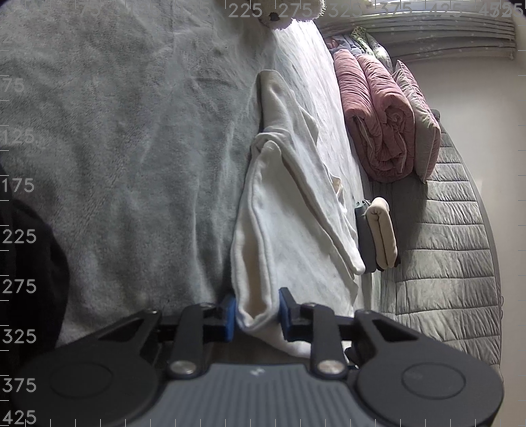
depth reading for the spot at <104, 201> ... 8.3 cm
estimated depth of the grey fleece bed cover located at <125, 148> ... 9.5 cm
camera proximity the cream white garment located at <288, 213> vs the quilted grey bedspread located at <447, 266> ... the cream white garment
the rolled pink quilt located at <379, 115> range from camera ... 90.0 cm
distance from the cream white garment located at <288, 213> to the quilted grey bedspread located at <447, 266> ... 103.3 cm
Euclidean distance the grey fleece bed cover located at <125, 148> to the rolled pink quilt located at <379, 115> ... 103.7 cm
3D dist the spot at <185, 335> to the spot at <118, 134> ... 8.5 cm
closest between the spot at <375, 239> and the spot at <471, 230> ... the spot at <375, 239>
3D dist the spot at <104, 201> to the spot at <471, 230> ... 135.2 cm
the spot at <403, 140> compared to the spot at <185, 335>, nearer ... the spot at <185, 335>
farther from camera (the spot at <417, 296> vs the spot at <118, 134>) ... the spot at <417, 296>
